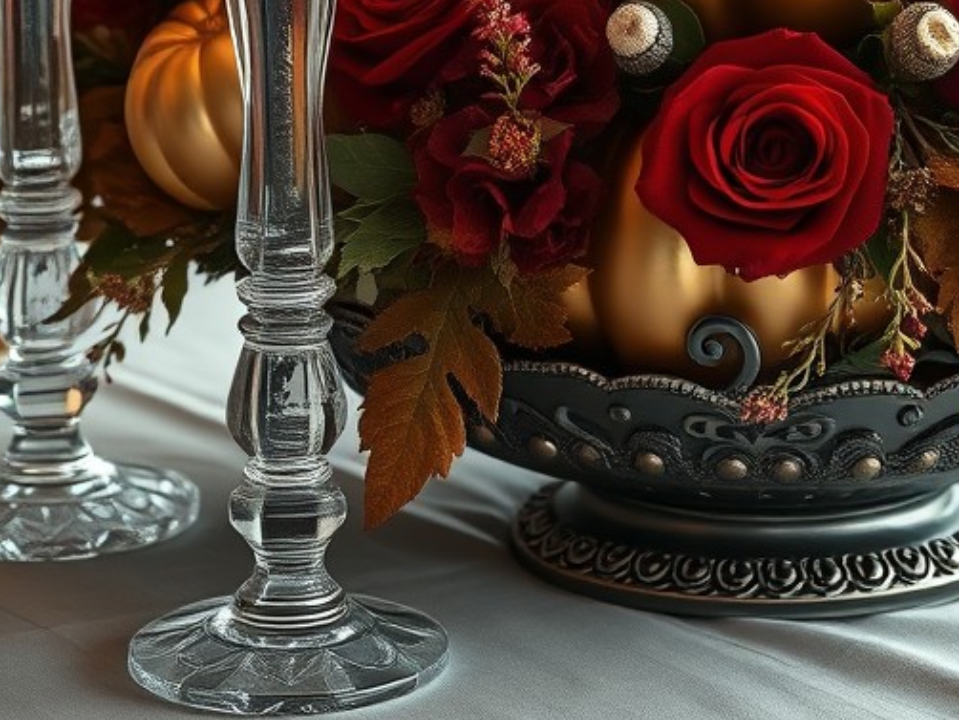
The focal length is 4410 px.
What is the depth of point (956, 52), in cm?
143.7
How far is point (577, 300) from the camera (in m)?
1.466
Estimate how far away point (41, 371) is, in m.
1.632
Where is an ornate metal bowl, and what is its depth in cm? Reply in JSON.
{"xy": [763, 480], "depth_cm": 148.4}
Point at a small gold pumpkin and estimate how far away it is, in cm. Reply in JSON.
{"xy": [682, 289], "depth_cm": 145.0}
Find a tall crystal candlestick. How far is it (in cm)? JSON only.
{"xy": [281, 182], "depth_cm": 143.7}
